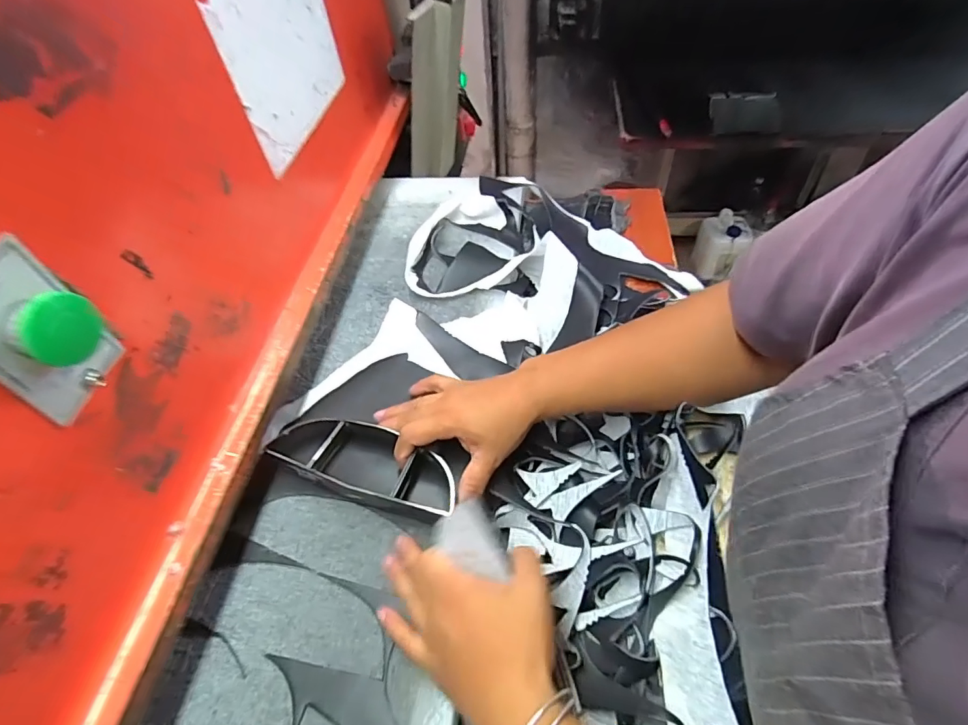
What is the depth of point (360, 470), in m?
0.427
